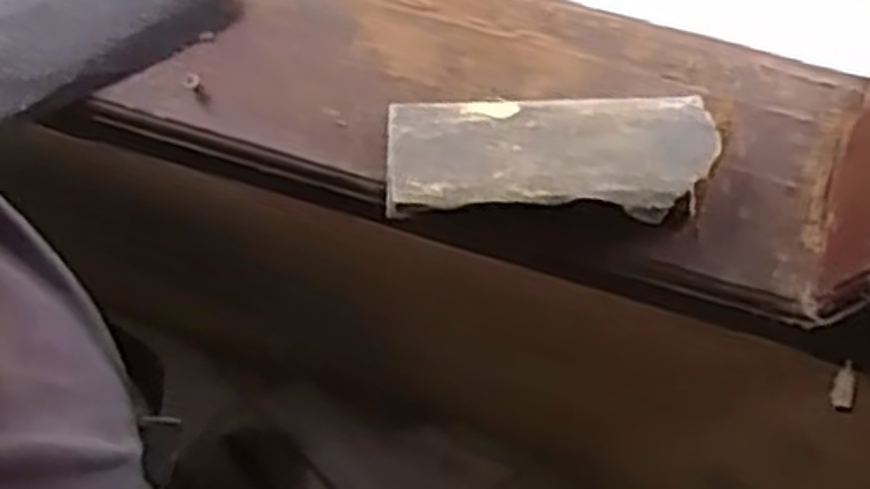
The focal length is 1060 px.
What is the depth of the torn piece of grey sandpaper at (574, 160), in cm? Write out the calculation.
Edge pixels: (385, 158), (719, 158)
Actual size ≈ 15.1 cm
Apparent size = 719 - 385 = 334 px
Depth = focal length * actual size / apparent size = 1060 * 15.1 / 334 = 47.9 cm
